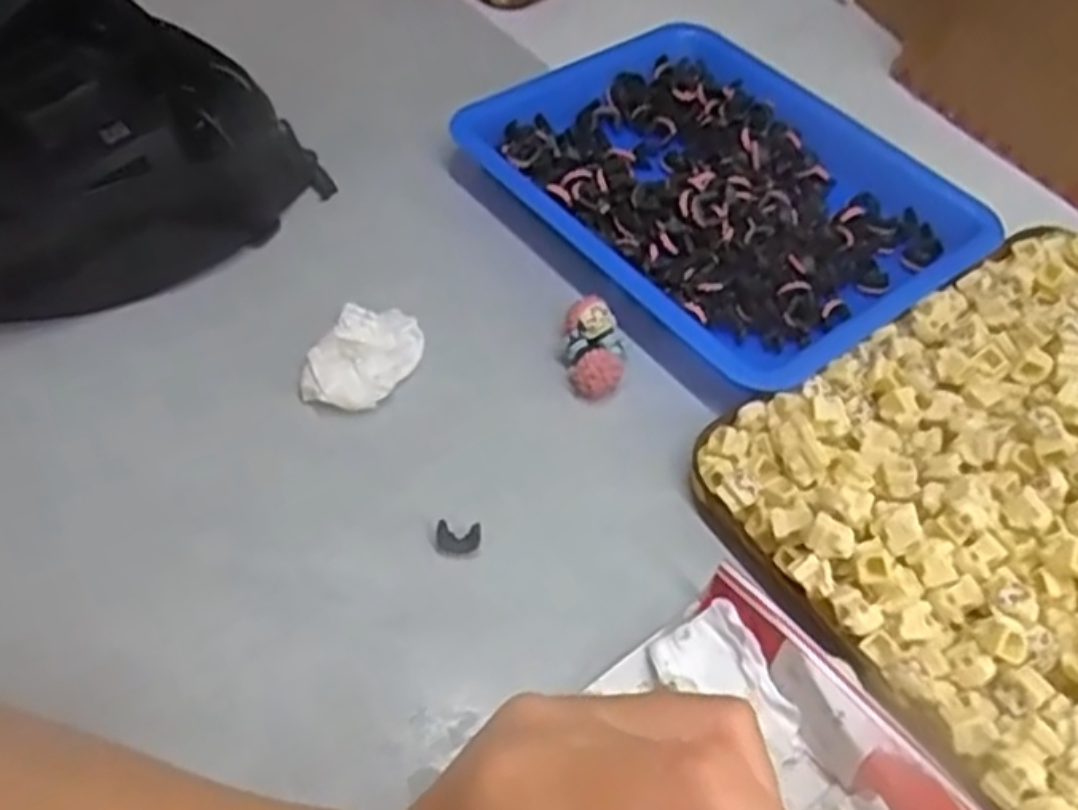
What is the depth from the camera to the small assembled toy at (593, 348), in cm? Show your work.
Edges: (579, 299), (606, 397)
Real span across the view: about 4.2 cm
Span in pixels = sqrt((606 - 579)^2 + (397 - 299)^2) = 102 px
Focal length: about 950 px
Distance = focal length * real span / span in pixels = 950 * 4.2 / 102 = 39.1 cm
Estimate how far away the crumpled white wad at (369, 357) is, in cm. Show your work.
Edges: (306, 356), (422, 356)
Real span across the view: about 4.7 cm
Span in pixels = 422 - 306 = 116 px
Distance = focal length * real span / span in pixels = 950 * 4.7 / 116 = 38.5 cm
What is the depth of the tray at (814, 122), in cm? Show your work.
Edges: (452, 118), (1004, 232)
Real span across the view: about 26.7 cm
Span in pixels = sqrt((1004 - 452)^2 + (232 - 118)^2) = 564 px
Distance = focal length * real span / span in pixels = 950 * 26.7 / 564 = 45.0 cm
